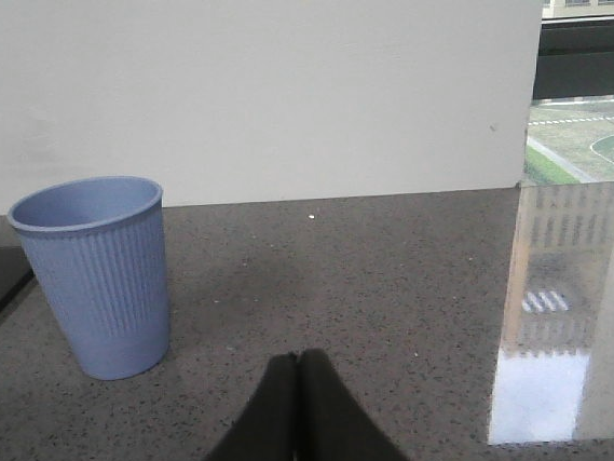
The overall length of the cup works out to 0.123 metres.
